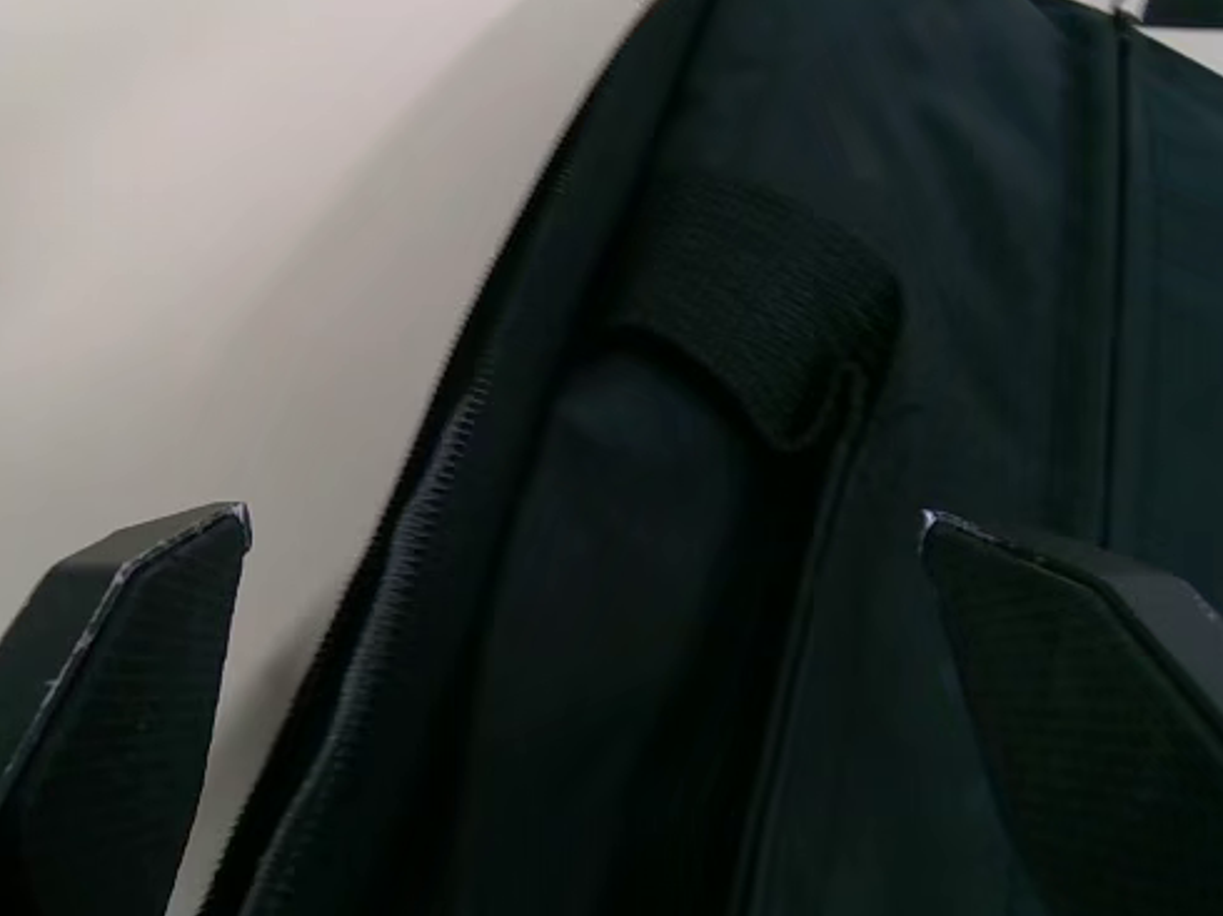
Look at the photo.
<question>The handle strap at (757, 308) less wide than 2 cm? Write 1 for yes and 0 for no.</question>
<answer>0</answer>
